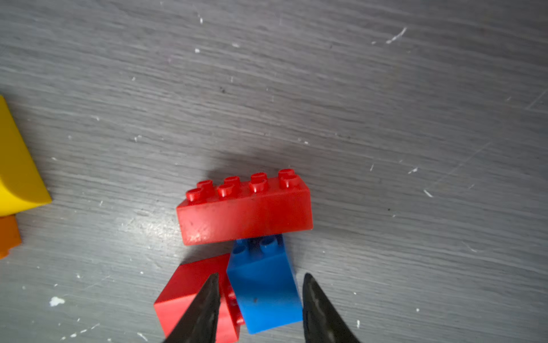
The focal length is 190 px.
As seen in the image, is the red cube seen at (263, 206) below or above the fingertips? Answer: Above.
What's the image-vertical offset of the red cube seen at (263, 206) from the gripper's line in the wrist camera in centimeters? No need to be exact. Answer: 3 centimeters up.
